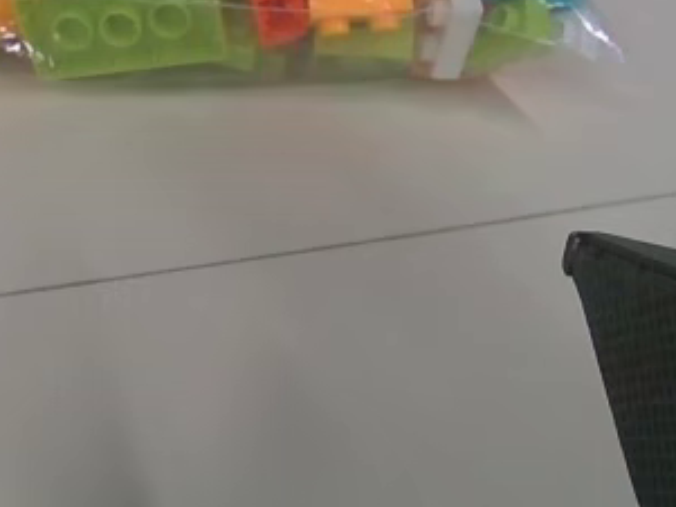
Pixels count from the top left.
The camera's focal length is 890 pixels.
Looking at this photo, what's the depth of the spot at <560, 178>? I need it in centimeters.
Answer:
28.2
What distance is the spot at <492, 21> from the camera at? I need it in centimeters.
Answer:
28.3
Please report the distance between the lens and the spot at <268, 391>. I need it in centimeters.
Answer:
19.8
Work out how far the spot at <59, 137> is from the camera's viewpoint. I need it in centimeters.
Answer:
25.9
Measure the straight-line distance from the spot at <39, 48> to the spot at <492, 21>. I need it in centimeters.
Answer:
14.3
How far off is the spot at <48, 158> from whoever took this picture? I need it in centimeters.
Answer:
25.0
